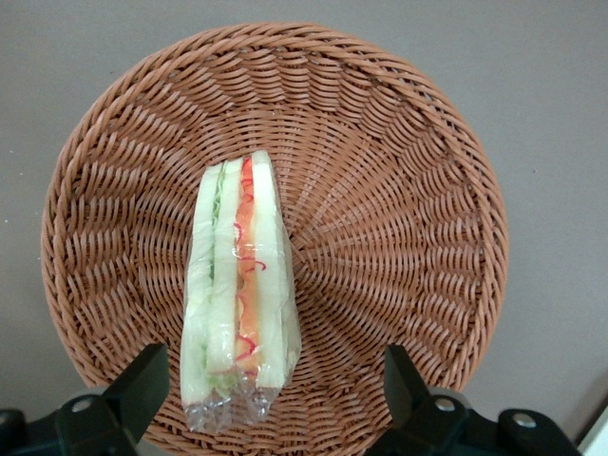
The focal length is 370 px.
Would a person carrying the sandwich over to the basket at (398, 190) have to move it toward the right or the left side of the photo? Right
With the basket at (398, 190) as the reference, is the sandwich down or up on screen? Down
